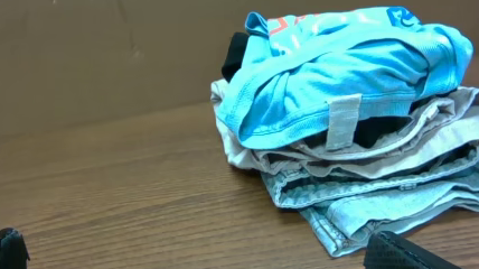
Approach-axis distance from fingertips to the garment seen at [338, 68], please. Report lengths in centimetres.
22.1 centimetres.
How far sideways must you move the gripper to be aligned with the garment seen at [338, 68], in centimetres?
Right by 11.8 centimetres.
